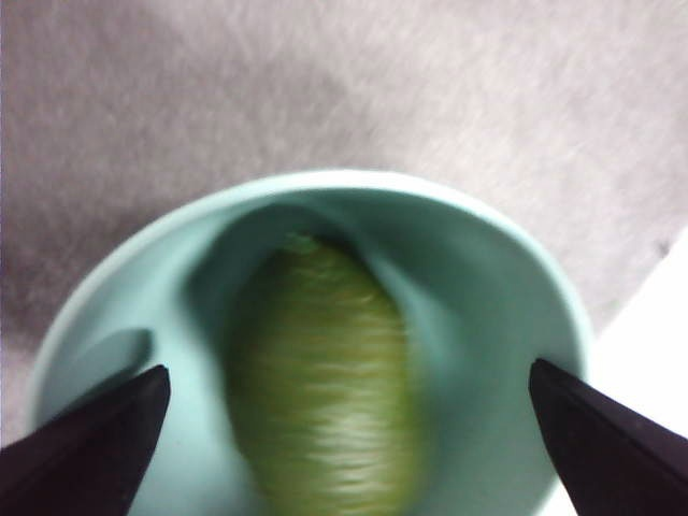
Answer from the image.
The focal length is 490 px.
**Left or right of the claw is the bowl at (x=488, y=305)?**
Right, no doubt.

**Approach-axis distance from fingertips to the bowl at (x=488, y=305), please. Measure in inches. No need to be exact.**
About 1 inch along the axis.

